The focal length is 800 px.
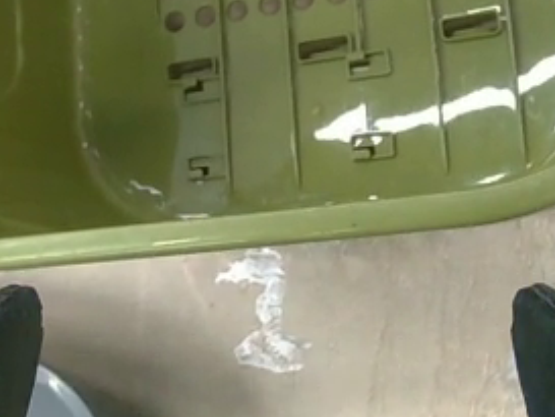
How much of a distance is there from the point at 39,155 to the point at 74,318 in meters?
0.093

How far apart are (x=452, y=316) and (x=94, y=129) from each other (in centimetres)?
19.0

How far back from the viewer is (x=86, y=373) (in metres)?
0.399

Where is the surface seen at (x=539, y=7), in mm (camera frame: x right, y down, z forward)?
(110, -84, 333)

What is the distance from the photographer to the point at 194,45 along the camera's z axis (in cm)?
37.6

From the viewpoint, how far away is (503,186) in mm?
189

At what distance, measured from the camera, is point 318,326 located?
1.208 feet

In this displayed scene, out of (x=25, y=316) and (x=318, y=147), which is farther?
(x=318, y=147)

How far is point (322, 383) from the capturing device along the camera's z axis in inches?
14.40

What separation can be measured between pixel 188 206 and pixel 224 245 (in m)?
0.171

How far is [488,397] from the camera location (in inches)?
13.57

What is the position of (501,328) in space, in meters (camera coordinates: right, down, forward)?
(0.097, 0.052, 0.346)

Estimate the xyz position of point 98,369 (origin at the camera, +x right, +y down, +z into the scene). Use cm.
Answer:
(-8.9, 8.0, 39.8)

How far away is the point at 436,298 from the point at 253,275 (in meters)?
0.086

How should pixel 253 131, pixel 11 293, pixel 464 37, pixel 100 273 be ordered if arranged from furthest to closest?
pixel 100 273 → pixel 253 131 → pixel 464 37 → pixel 11 293

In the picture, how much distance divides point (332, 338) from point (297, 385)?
0.090 ft

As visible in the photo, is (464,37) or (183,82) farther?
(183,82)

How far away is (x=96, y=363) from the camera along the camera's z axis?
39.8cm

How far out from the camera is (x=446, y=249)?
1.163 ft

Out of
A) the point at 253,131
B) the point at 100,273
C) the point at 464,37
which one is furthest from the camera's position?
the point at 100,273

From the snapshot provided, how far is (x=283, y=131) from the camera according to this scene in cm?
36.1

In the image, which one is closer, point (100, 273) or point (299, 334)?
point (299, 334)

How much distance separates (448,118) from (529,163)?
3.9 centimetres
